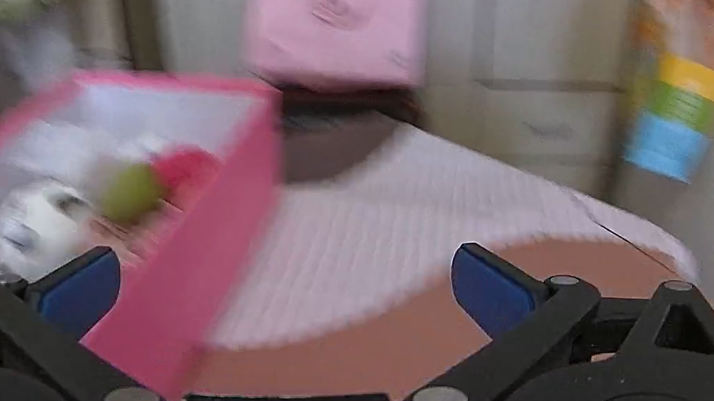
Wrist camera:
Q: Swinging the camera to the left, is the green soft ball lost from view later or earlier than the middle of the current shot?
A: later
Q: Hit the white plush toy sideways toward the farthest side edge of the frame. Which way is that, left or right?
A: right
